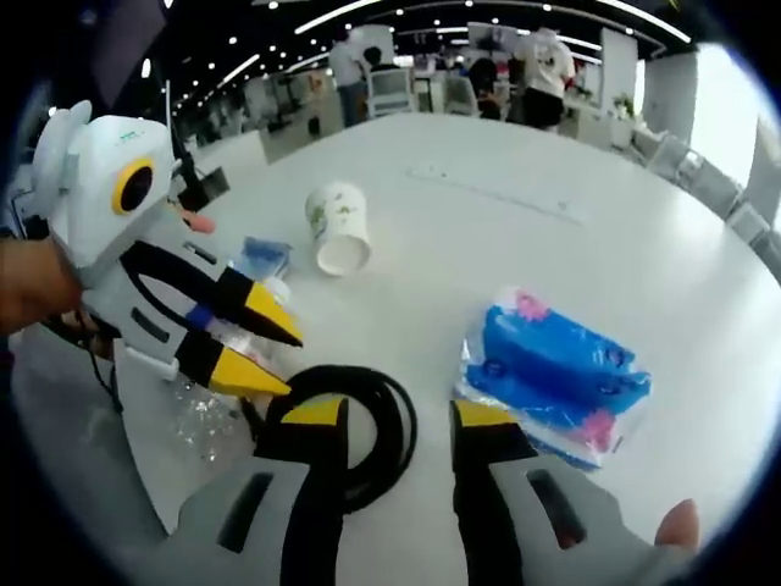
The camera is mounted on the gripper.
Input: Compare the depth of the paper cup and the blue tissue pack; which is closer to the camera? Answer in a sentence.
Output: Out of the paper cup and the blue tissue pack, closest to the camera is the blue tissue pack.
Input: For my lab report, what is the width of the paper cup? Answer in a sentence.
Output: Edge to edge, the paper cup spans 53 mm.
